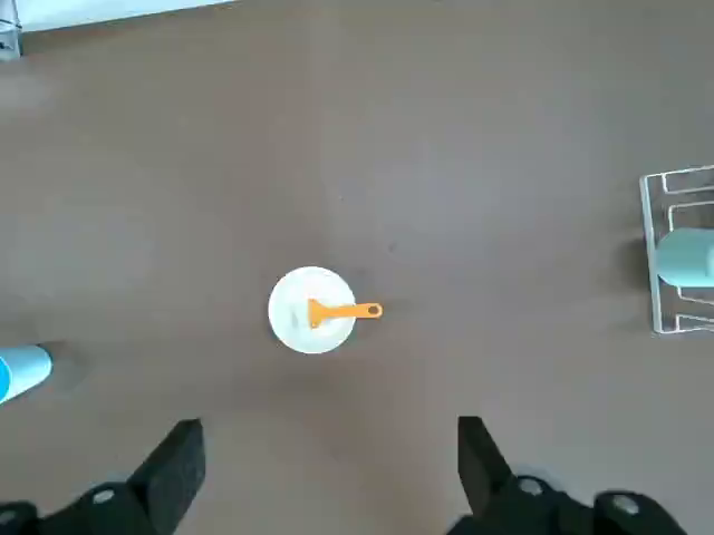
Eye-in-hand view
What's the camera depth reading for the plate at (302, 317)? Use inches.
24.6 inches
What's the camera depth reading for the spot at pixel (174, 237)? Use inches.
24.9 inches
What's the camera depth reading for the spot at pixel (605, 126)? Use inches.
24.2 inches
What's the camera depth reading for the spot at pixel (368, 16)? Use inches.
24.1 inches
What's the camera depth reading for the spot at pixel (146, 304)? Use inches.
25.1 inches
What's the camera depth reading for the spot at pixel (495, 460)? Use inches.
4.3 inches
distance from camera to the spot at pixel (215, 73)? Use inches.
24.4 inches
